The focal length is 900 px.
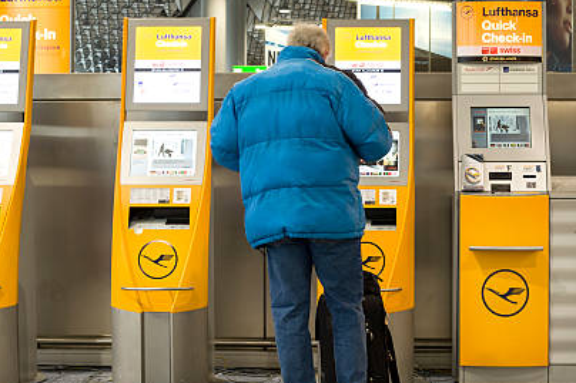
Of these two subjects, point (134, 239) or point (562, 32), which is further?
point (562, 32)

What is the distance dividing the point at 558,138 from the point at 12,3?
4.16m

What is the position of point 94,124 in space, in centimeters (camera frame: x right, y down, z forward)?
(-110, -38, 522)

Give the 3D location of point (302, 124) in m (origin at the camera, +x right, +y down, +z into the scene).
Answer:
(0.06, -0.25, 3.39)

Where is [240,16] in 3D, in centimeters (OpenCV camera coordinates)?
(-78, -288, 1485)

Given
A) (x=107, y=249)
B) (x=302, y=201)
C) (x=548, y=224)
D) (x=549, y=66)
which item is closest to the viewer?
(x=302, y=201)

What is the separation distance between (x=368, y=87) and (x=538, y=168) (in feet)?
3.06

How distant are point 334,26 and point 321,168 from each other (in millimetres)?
1392

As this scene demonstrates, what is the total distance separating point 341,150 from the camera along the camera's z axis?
3.43 metres

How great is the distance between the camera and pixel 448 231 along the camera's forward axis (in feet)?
16.5

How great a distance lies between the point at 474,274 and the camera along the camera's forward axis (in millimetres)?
4359

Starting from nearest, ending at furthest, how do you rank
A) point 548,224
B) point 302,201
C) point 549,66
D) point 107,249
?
point 302,201 < point 548,224 < point 107,249 < point 549,66

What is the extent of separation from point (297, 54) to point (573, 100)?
2.04 meters

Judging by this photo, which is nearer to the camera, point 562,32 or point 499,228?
point 499,228

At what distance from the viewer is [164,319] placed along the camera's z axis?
438cm

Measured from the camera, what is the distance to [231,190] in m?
5.11

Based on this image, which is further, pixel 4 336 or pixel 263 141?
pixel 4 336

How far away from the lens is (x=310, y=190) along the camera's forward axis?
3.37m

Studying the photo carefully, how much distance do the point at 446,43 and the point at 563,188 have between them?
532 centimetres

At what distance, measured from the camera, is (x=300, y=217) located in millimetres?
3331

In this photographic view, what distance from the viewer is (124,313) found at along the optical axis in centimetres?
443

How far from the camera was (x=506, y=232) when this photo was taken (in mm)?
4343

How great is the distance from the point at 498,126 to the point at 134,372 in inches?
85.4
